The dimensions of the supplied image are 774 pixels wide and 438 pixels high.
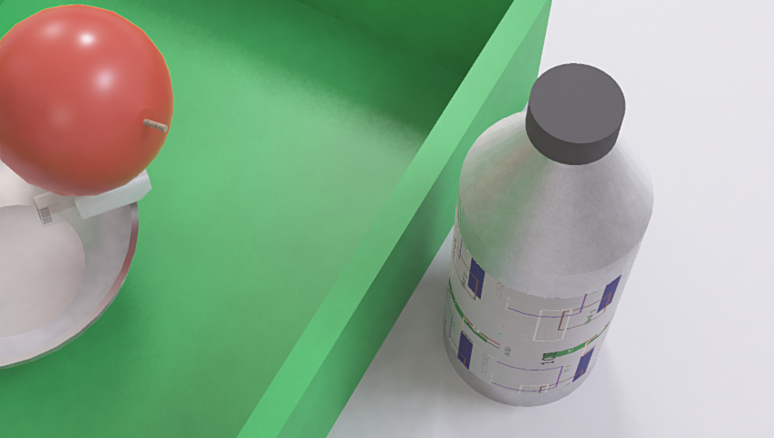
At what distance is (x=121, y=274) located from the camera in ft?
1.74

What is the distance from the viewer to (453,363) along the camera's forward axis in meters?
0.55

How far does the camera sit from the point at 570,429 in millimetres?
543

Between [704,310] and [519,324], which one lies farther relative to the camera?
[704,310]

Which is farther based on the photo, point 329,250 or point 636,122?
point 636,122

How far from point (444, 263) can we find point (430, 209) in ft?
0.19

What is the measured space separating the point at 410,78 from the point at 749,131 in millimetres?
160

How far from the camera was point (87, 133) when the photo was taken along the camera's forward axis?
1.580 ft

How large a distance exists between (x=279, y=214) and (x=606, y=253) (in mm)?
190

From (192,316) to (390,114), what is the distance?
0.13 m

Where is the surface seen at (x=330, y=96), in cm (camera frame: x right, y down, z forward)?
(-2.6, -5.7, 61.8)

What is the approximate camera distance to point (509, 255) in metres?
0.44

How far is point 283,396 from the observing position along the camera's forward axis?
1.538 feet

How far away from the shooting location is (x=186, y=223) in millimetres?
584

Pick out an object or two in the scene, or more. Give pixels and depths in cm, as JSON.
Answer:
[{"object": "bottle", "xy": [544, 239], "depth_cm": 43.5}]

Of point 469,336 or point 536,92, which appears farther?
point 469,336

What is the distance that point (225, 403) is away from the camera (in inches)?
21.40

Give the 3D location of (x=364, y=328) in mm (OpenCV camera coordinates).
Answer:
(-9, 43, 515)
